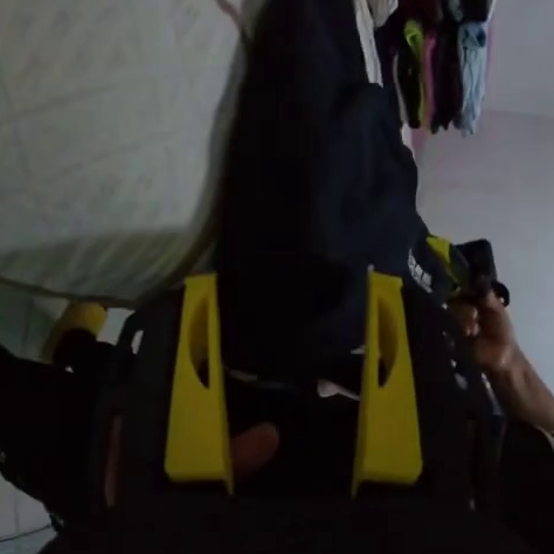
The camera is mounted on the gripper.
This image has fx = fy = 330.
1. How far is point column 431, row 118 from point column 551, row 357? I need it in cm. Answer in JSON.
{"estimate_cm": 200.6}
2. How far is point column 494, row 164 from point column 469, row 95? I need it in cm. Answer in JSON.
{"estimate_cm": 178.3}
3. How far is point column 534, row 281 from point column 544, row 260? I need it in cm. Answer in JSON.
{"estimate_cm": 18.0}
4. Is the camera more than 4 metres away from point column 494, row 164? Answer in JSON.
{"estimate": false}
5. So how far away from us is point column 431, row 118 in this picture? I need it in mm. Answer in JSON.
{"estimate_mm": 1056}
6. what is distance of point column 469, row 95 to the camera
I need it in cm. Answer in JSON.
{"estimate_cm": 87.7}
